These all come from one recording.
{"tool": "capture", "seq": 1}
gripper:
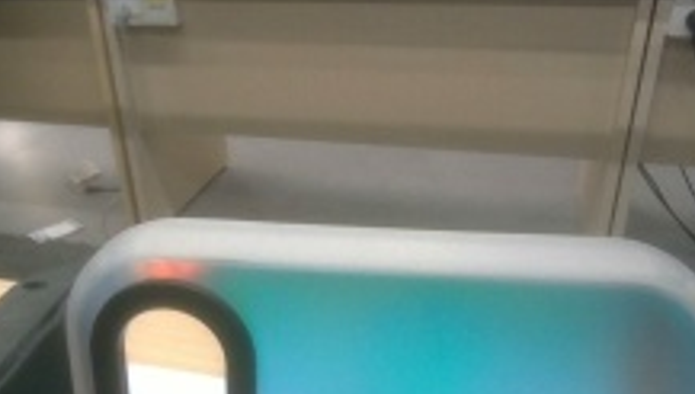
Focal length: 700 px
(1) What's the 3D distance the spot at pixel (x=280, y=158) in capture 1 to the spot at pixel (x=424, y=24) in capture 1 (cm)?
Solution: 105
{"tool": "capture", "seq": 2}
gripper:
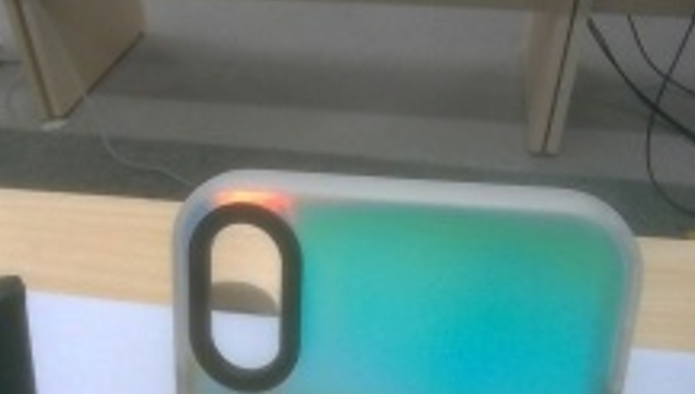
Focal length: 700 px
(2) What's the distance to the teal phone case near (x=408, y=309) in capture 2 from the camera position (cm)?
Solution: 11
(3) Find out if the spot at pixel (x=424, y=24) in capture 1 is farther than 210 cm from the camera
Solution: No
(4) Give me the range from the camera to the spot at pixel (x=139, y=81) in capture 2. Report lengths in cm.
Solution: 192
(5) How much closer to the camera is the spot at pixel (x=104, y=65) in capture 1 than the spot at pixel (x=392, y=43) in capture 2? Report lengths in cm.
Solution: 45
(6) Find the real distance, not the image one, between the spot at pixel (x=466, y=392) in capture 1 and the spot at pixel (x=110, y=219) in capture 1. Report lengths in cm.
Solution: 210
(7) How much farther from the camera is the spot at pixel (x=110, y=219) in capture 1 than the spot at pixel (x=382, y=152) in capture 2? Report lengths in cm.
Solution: 40
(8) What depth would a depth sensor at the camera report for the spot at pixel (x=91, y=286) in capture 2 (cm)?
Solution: 32
